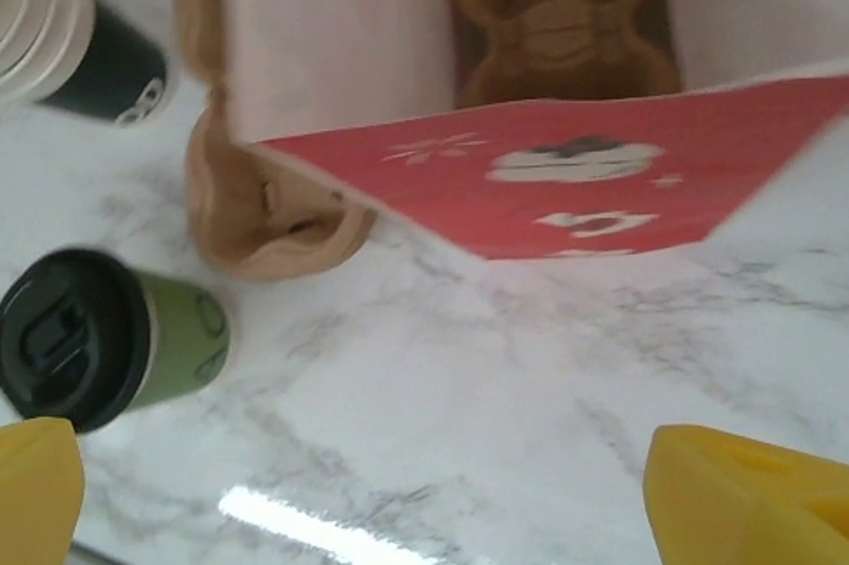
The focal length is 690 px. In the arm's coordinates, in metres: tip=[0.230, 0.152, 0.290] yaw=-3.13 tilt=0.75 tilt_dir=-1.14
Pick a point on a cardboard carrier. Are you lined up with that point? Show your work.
Cardboard carrier: pixel (551, 6)
Spot straight below the gripper: (562, 389)
Error right in the picture ≈ 0.012 m
Error up in the picture ≈ 0.184 m
Picture right, in the arm's axes = (cos(yaw), sin(yaw)) = (cos(-3.13), sin(-3.13)) = (-1.000, -0.012)
Picture up, in the arm's axes = (-sin(yaw), cos(yaw)) = (0.012, -1.000)
Move = error right * picture right + error up * picture up = 0.012 * (-1.000, -0.012) + 0.184 * (0.012, -1.000) = (-0.010, -0.184) m
New position = tip + move = (0.230, 0.152) + (-0.010, -0.184) = (0.220, -0.032) m
Distance to move = sqrt((-0.010)^2 + (-0.184)^2) = 0.184 m
Lined up (within 0.02 m)? 0.184 >= 0.02, so no
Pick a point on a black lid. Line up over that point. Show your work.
Black lid: pixel (70, 328)
Spot straight below the gripper: (562, 389)
Error right in the picture ≈ -0.200 m
Error up in the picture ≈ 0.027 m
Picture right, in the arm's axes = (cos(yaw), sin(yaw)) = (cos(-3.13), sin(-3.13)) = (-1.000, -0.012)
Picture up, in the arm's axes = (-sin(yaw), cos(yaw)) = (0.012, -1.000)
Move = error right * picture right + error up * picture up = -0.200 * (-1.000, -0.012) + 0.027 * (0.012, -1.000) = (0.200, -0.025) m
New position = tip + move = (0.230, 0.152) + (0.200, -0.025) = (0.430, 0.127) m
Distance to move = sqrt(0.200^2 + (-0.025)^2) = 0.202 m
Lined up before moving (within 0.02 m)? 0.202 >= 0.02, so no
